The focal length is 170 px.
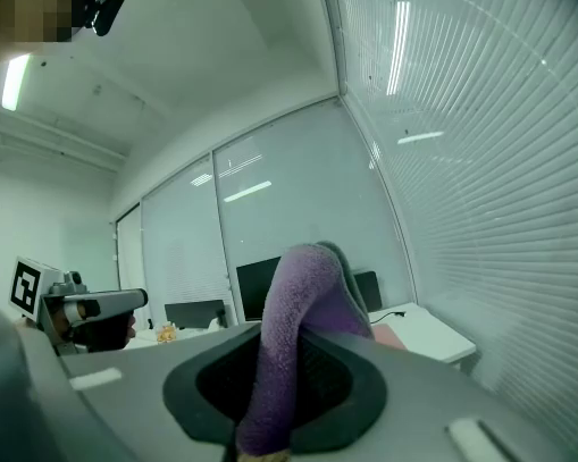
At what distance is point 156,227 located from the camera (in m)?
1.761

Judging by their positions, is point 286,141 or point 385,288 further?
point 286,141

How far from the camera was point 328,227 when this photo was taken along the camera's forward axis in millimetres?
1192

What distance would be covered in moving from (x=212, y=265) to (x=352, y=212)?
122.5cm

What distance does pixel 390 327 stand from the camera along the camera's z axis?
73.1 centimetres

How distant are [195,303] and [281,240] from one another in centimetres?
101.3

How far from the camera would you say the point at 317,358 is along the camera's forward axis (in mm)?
73

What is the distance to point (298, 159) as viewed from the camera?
4.349 ft

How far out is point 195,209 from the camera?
1.575 meters

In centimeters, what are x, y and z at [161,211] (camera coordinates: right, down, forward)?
(-149.8, -24.5, 175.4)

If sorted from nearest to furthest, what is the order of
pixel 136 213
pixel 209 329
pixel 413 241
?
pixel 413 241 < pixel 209 329 < pixel 136 213

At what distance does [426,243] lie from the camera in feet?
2.601

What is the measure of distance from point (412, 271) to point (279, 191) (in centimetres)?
110.8

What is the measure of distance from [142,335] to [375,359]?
80.36 inches

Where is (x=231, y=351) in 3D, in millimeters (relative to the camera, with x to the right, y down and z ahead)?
(-26, 55, 66)

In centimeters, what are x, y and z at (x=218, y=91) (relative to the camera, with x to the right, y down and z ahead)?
(-84.8, -174.1, 172.3)

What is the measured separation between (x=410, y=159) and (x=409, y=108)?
9.84 inches

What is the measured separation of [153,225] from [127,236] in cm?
80.3

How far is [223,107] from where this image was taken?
165.4 cm

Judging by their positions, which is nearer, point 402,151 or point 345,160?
point 402,151

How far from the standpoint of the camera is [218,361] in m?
0.058

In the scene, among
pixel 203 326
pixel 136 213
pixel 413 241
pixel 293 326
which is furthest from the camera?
pixel 136 213

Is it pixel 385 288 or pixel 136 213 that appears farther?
pixel 136 213
